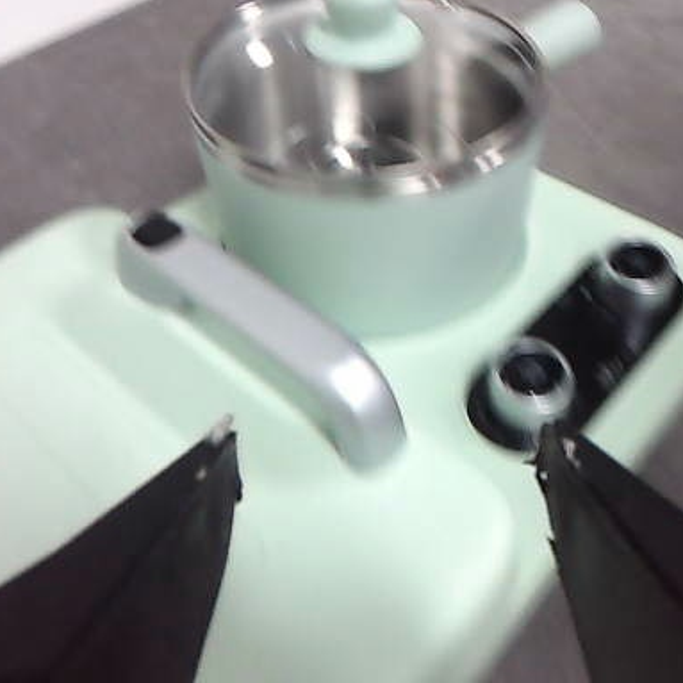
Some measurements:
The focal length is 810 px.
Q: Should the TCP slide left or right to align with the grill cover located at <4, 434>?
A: To center on the grill cover located at <4, 434>, the arm must translate left.
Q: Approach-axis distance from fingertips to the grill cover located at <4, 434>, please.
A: The along-axis distance from the fingertips to the grill cover located at <4, 434> works out to 14.7 centimeters.
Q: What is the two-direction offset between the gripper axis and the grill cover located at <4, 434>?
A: The alignment correction needed for the grill cover located at <4, 434> in the gripper frame is 14.0 centimeters to the left and 9.2 centimeters down.
